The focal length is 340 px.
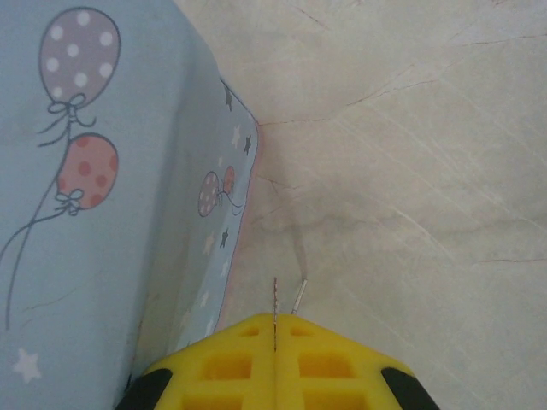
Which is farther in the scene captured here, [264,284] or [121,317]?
[264,284]

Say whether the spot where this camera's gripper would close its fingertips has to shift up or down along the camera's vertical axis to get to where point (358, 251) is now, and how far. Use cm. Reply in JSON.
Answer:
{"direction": "up", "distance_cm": 1.8}

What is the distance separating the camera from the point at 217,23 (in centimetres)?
13.1

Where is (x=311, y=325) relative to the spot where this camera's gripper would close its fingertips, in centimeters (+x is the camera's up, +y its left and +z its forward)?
(0.6, -0.9, -1.1)

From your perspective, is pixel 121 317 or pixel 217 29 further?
pixel 217 29

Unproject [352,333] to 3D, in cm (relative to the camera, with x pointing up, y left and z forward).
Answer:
(-4.7, -3.1, 12.3)

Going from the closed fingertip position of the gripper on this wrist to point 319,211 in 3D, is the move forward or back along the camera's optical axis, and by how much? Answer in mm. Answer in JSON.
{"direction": "forward", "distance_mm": 32}

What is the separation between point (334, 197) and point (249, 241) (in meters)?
0.036

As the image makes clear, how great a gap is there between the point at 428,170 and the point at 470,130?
0.020 meters

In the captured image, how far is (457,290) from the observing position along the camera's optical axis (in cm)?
11.7

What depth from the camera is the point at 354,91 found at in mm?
123

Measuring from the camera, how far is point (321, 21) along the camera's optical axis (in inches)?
4.90

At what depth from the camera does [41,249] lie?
0.058 meters

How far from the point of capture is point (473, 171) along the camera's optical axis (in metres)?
0.116

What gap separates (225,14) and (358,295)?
0.120 meters

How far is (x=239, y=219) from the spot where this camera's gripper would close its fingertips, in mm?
46

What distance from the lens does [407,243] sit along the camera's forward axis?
0.120 m

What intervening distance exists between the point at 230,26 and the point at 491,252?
0.127 meters

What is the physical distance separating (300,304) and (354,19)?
10.8 cm

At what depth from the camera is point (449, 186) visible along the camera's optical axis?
117mm

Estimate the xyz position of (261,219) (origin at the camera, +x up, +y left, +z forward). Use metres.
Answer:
(-0.005, 0.003, 0.129)

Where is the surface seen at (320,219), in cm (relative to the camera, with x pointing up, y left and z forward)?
(-0.5, -1.9, 12.5)

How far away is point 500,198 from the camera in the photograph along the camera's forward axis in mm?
115

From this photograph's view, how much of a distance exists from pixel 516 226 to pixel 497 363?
0.048 meters
